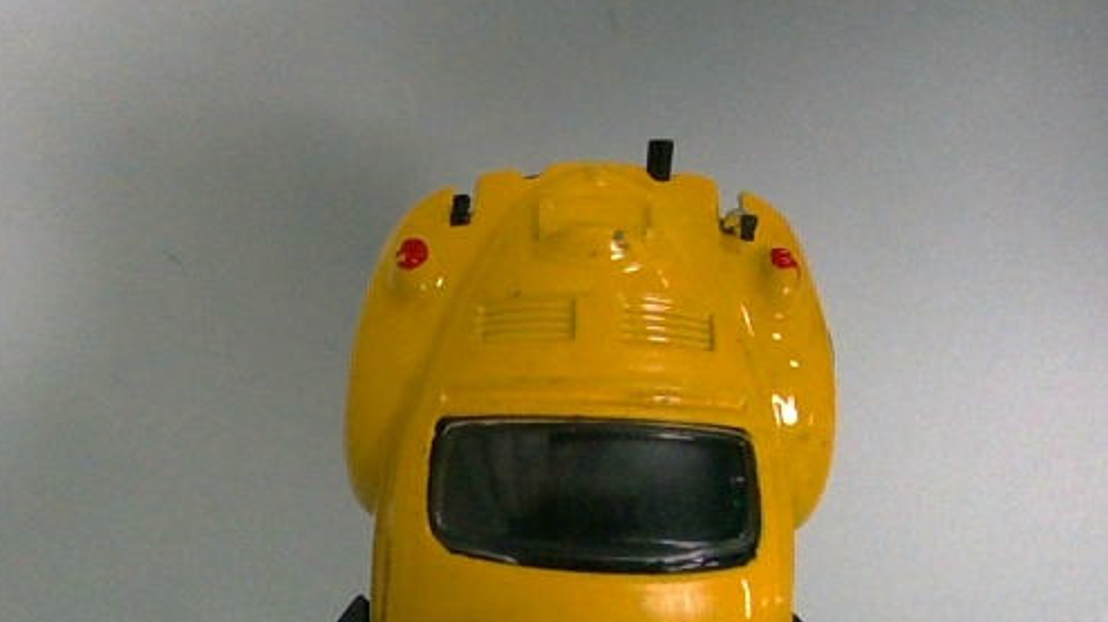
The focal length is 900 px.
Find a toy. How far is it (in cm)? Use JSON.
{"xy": [594, 392], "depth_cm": 7.4}
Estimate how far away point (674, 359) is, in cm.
7.6
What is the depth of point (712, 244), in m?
0.08
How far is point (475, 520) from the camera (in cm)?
7.4
